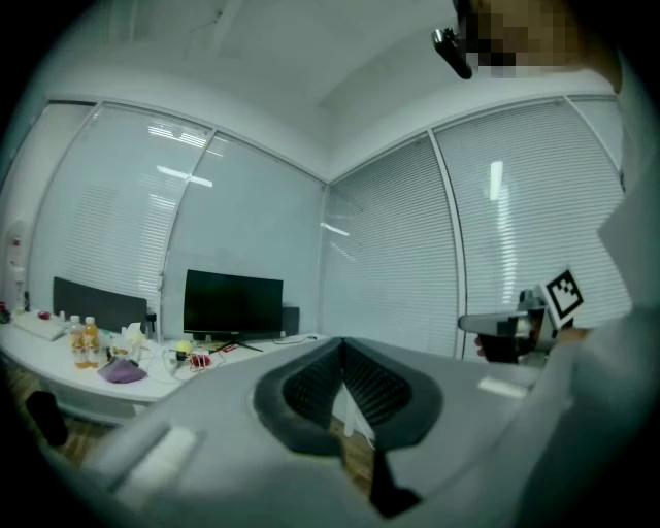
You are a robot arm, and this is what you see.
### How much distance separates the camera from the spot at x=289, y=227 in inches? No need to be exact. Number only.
50

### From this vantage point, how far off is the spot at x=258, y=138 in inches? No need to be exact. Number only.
41

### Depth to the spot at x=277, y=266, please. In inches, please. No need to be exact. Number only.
46

